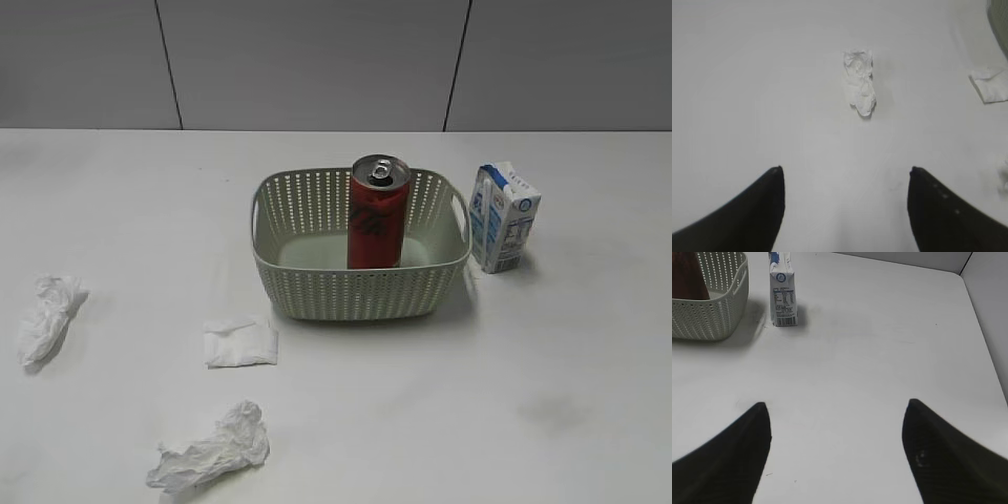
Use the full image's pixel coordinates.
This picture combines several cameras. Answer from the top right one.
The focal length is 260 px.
Does the basket at <1000, 23> lie on the left-hand or right-hand side of the gripper? Tell me briefly.
In this image, the basket at <1000, 23> sits on the gripper's right.
distance from camera to the basket at <1000, 23> (centimeters)? Tell me briefly.
Seen from the camera, the basket at <1000, 23> lies at a depth of 36.8 cm.
